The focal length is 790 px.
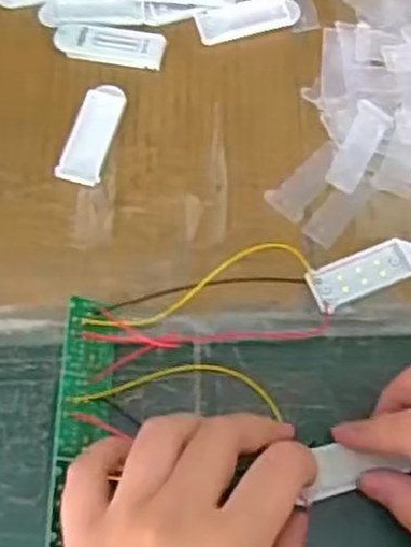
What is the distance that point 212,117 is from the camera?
1.355ft

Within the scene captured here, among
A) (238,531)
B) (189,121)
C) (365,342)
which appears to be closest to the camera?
(238,531)

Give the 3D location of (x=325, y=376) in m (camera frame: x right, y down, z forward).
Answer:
(0.055, 0.047, 0.363)

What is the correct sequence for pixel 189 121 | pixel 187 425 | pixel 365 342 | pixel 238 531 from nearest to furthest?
pixel 238 531
pixel 187 425
pixel 365 342
pixel 189 121

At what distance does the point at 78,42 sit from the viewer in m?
0.424

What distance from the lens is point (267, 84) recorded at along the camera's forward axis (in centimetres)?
41.9

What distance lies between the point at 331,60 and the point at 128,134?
0.378 ft

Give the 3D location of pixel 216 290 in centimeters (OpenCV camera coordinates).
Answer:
(0.5, 0.8, 37.5)

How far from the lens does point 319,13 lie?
432mm

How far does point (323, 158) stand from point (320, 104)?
3.0 centimetres

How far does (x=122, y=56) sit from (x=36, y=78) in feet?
0.153

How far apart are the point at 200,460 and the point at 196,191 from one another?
0.150 meters

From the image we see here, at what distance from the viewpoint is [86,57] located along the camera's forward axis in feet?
1.389

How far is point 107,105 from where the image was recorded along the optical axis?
410mm

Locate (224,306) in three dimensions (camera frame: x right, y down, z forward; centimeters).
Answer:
(0.9, 1.5, 37.4)

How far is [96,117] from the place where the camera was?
1.338ft

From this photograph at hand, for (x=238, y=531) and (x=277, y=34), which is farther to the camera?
(x=277, y=34)

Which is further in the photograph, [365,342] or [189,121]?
[189,121]

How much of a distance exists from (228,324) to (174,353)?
0.028 metres

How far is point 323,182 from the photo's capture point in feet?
1.297

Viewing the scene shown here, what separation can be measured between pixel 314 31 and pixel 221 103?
0.230ft

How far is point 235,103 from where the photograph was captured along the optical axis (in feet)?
1.365

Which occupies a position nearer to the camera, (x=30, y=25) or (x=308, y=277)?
(x=308, y=277)
